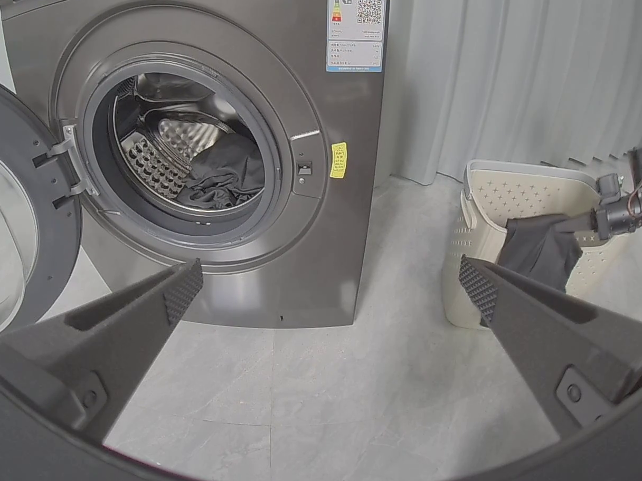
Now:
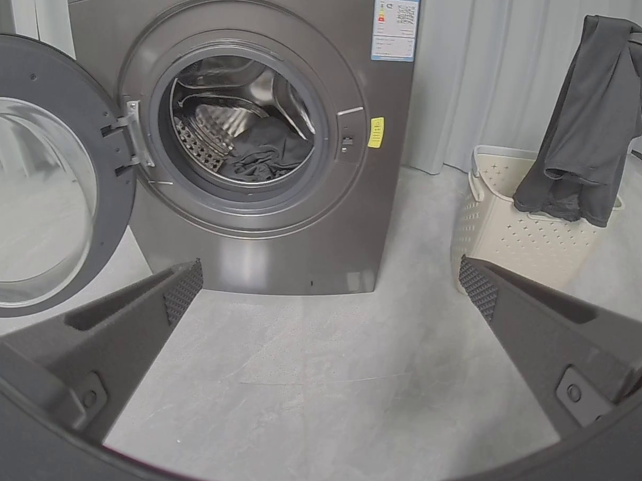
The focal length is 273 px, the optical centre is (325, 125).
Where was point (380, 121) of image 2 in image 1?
[342, 146]
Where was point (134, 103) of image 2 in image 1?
[70, 128]
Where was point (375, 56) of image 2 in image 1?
[331, 66]
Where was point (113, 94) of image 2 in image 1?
[47, 118]
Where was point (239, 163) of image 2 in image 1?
[198, 187]
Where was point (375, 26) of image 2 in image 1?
[328, 28]
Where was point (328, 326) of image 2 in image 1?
[301, 362]
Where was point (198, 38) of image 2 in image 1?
[124, 53]
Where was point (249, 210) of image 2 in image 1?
[205, 243]
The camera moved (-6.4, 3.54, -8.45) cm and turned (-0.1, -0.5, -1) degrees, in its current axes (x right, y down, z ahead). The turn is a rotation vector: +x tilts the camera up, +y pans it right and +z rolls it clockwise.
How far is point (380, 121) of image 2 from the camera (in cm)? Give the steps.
Match in image 1: (342, 146)
Lens distortion: small
Corrected for the turn = (342, 146) rotated by (0.1, 0.5, 1) degrees = (344, 146)
Shift in x = 344 - 380 = -36 px
Pixels from centre = 344 - 325 = 19 px
Depth = (focal length · move right - pixels from centre · move ahead) / shift = (273 · (-6.4) - 19 · (-8.45)) / (-36) = (-1747.2 - (-160.55)) / (-36) = -1586.65 / (-36) = 44.1 cm
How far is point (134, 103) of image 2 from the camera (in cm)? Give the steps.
Match in image 1: (70, 128)
Lens distortion: too large to triangulate
Depth ≈ 42.8 cm
